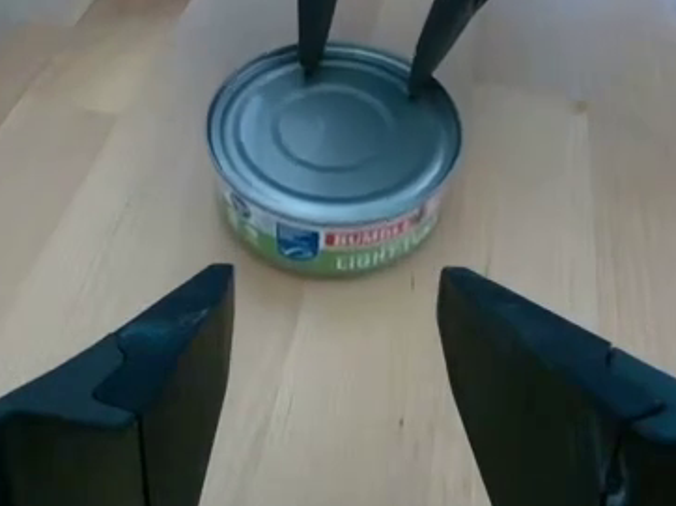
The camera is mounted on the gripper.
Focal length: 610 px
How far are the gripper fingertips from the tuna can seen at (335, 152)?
91 millimetres.

